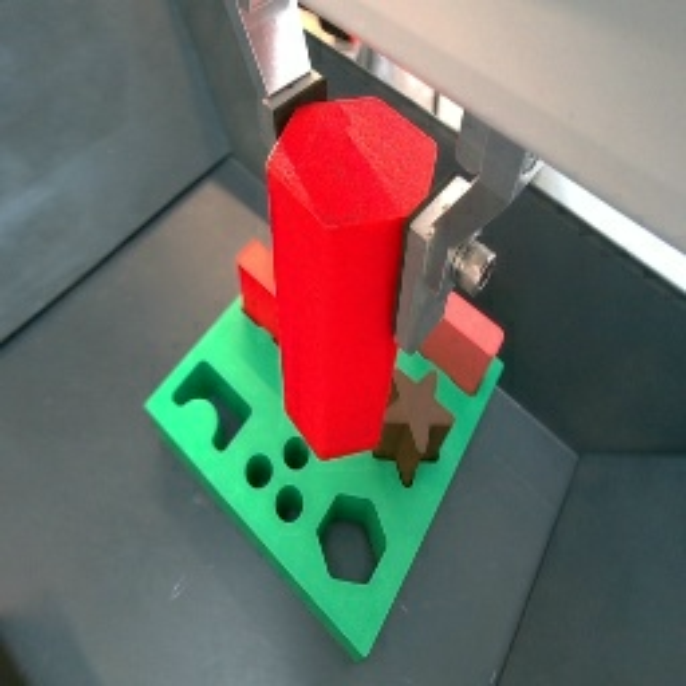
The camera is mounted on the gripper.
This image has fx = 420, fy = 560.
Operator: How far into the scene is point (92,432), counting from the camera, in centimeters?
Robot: 38.8
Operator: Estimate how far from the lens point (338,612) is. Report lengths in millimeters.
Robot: 296
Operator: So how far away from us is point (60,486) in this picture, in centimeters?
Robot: 36.5
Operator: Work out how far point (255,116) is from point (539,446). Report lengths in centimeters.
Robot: 42.3
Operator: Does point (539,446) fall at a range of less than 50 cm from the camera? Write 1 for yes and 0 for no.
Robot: 1
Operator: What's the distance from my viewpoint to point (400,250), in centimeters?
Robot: 12.9
